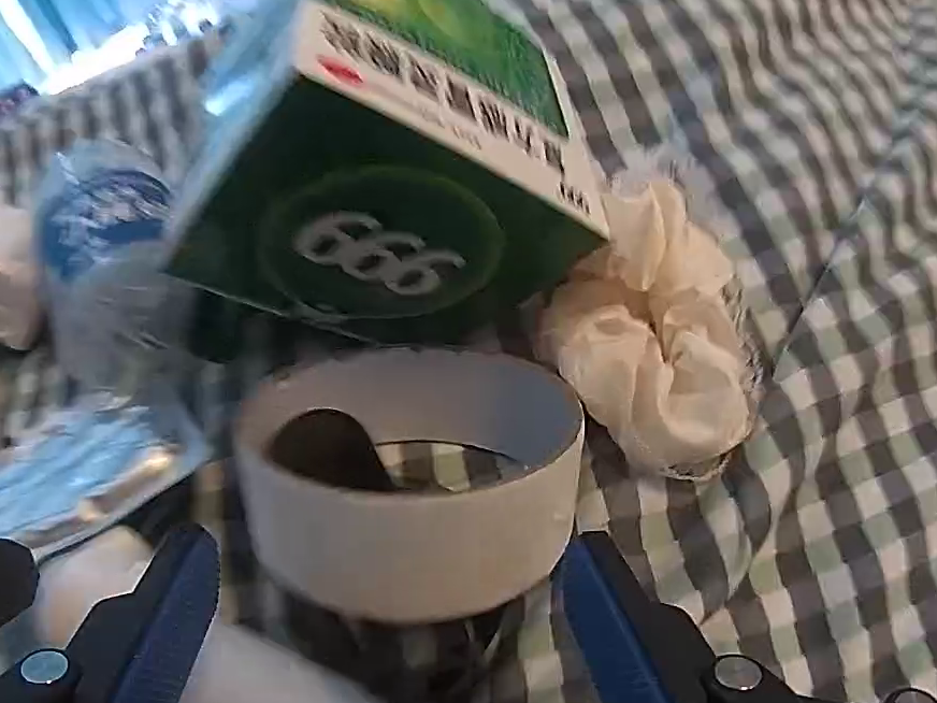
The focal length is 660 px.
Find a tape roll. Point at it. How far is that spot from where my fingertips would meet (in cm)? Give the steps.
Where the fingertips would meet: pixel (399, 546), depth ≈ 12.9 cm
Tape roll: pixel (390, 558), depth ≈ 12.3 cm
Forward = object depth − fingertip depth = 12.3 − 12.9 = -0.6 cm
Right of the fingertips ≈ -0.2 cm
Down from the fingertips ≈ 0.1 cm
Distance = √(forward² + right² + down²) = √((-0.6)² + (-0.2)² + 0.1²) = 0.6 cm
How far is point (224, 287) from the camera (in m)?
0.169
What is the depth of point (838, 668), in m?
0.132
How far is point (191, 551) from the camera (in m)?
0.104
